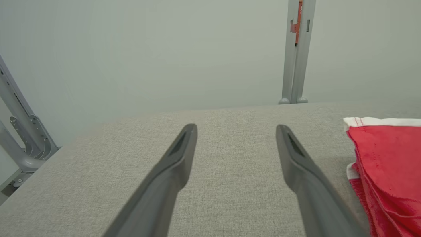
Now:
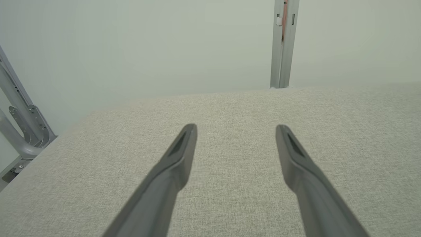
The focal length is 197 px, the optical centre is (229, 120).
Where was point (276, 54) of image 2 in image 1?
[288, 63]
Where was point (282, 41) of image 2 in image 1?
[296, 49]
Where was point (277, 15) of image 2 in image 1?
[291, 21]
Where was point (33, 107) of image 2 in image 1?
[34, 118]
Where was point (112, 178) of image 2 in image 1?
[96, 227]
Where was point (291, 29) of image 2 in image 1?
[306, 37]
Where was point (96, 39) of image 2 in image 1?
[98, 49]
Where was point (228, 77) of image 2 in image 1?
[236, 87]
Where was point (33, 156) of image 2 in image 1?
[33, 169]
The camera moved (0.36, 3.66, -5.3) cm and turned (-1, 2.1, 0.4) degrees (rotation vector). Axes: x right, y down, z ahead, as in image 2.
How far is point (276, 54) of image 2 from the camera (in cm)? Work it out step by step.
In image 1: (288, 63)
Lens distortion: small
Corrected for the turn = (288, 63) rotated by (1, -2.1, -0.4) degrees = (280, 59)
Disparity in y = 59 - 54 = 5 px, too small to triangulate
Depth ≈ 71.4 cm
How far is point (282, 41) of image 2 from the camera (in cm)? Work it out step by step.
In image 1: (296, 49)
Lens distortion: small
Corrected for the turn = (296, 49) rotated by (1, -2.1, -0.4) degrees = (288, 46)
Disparity in x = 288 - 282 = 6 px, too small to triangulate
Depth ≈ 69.4 cm
